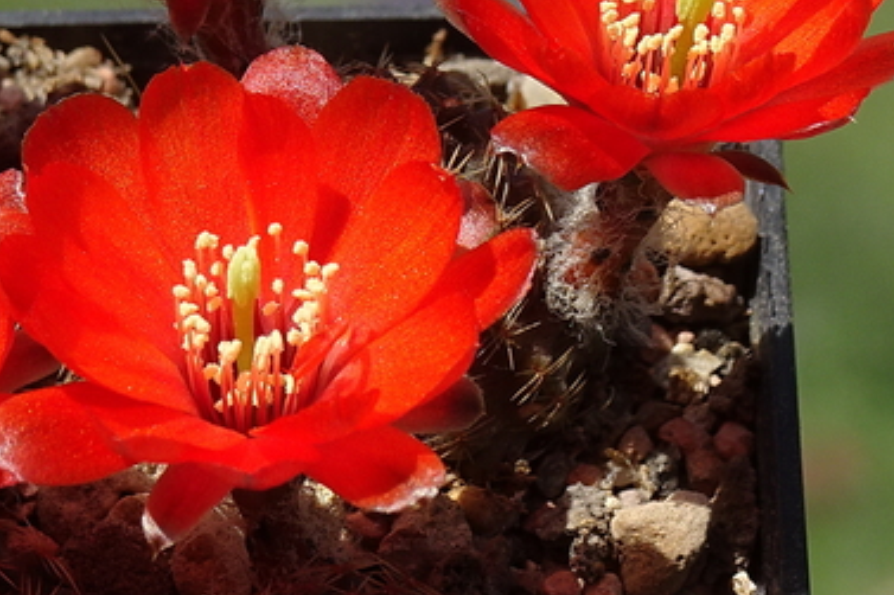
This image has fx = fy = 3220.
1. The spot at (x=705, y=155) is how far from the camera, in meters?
Looks like 0.200m.
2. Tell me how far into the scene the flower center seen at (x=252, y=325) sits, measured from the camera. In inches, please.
Around 7.6in.
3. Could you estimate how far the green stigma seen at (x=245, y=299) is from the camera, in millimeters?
Close to 193mm.
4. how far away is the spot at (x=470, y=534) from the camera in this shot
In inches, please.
8.8in from the camera.
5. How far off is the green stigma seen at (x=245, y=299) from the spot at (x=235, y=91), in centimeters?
Just about 1.3cm.
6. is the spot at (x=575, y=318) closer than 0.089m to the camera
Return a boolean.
false
